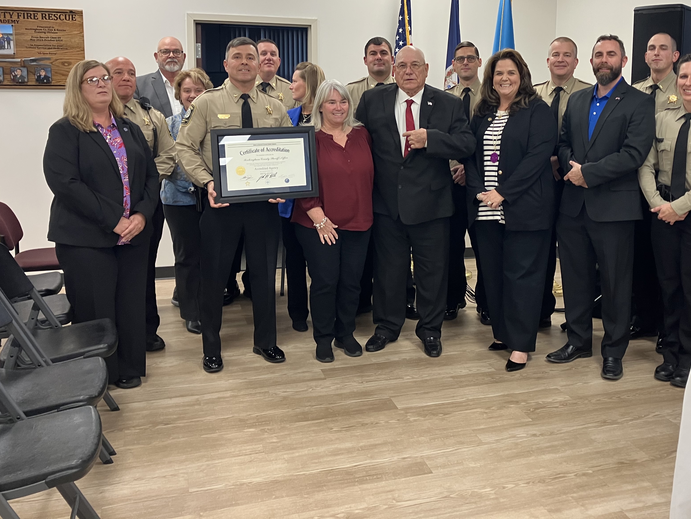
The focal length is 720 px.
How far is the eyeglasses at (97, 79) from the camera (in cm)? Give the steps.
Opposite edges: (82, 82), (112, 78)
Physical span ≈ 14.4 cm
Span in the image = sqrt((112 - 82)^2 + (82 - 78)^2) = 30 px
Distance = focal length * physical span / span in the image = 720 * 14.4 / 30 = 345.6 cm
